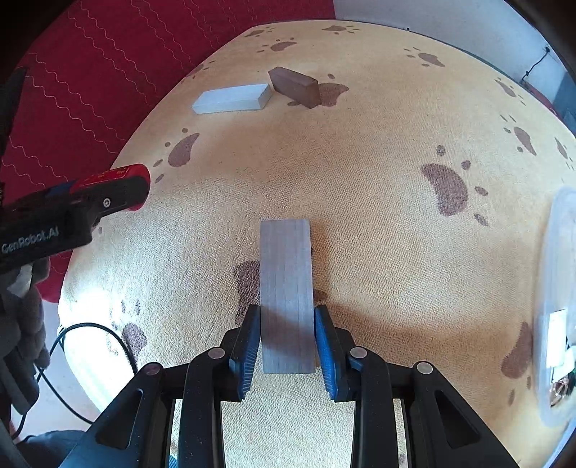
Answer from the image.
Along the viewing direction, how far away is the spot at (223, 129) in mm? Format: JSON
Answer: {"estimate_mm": 187}
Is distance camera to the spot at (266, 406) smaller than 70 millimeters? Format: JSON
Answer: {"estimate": false}
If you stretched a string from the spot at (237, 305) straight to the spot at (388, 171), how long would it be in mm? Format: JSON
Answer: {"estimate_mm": 141}
